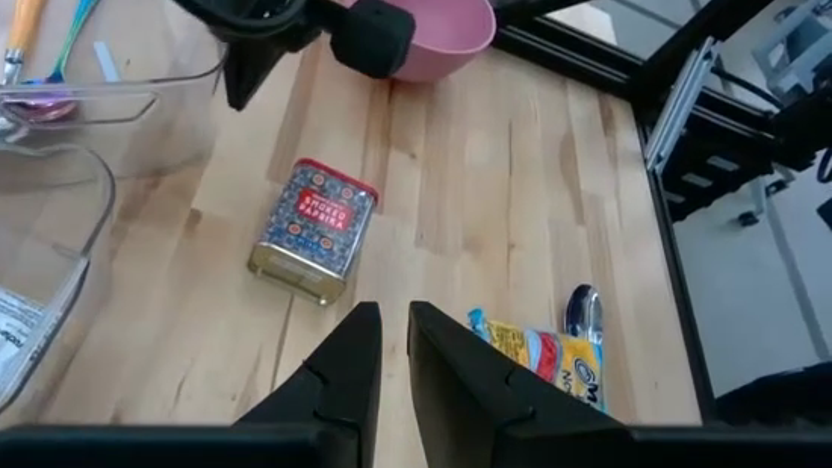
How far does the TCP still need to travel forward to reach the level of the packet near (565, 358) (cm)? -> 20.4 cm
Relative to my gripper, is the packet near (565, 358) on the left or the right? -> right
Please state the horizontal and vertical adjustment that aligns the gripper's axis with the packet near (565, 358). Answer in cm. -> 14.2 cm right, then 14.8 cm down
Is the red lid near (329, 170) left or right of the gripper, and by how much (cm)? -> 2.8 cm left
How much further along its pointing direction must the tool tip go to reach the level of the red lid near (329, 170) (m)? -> 0.247 m
